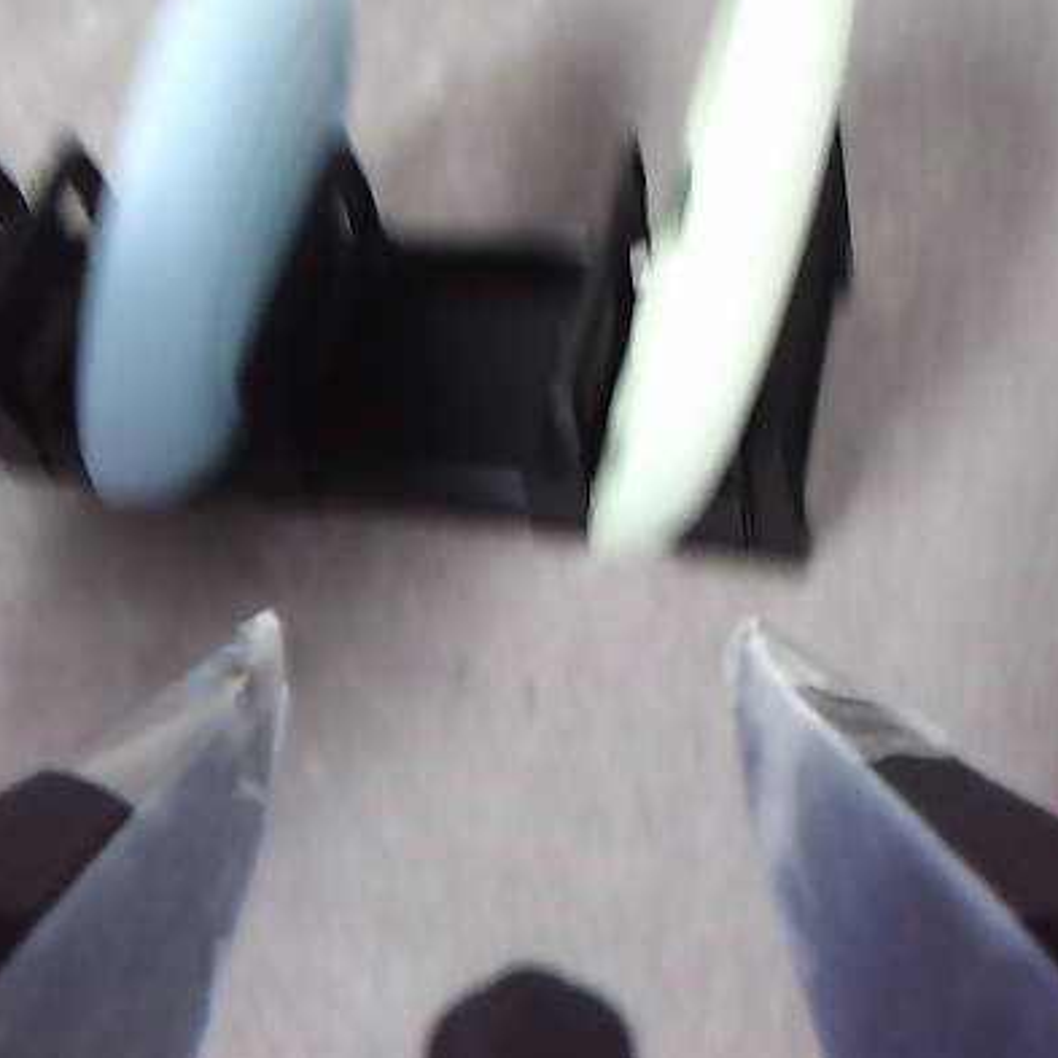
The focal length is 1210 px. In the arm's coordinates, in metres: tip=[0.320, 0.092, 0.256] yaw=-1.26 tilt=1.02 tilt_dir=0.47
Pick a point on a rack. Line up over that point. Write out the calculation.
Rack: at (437, 362)
Spot straight below the gripper: (728, 1045)
Error right in the picture ≈ -0.087 m
Error up in the picture ≈ 0.236 m
Picture right, in the arm's axes = (cos(yaw), sin(yaw)) = (cos(-1.26), sin(-1.26)) = (0.306, -0.952)
Picture up, in the arm's axes = (-sin(yaw), cos(yaw)) = (0.952, 0.306)
Move = error right * picture right + error up * picture up = -0.087 * (0.306, -0.952) + 0.236 * (0.952, 0.306) = (0.198, 0.155) m
New position = tip + move = (0.320, 0.092) + (0.198, 0.155) = (0.518, 0.247) m
Distance to move = sqrt(0.198^2 + 0.155^2) = 0.251 m
Lined up before moving (within 0.02 m)? 0.251 >= 0.02, so no
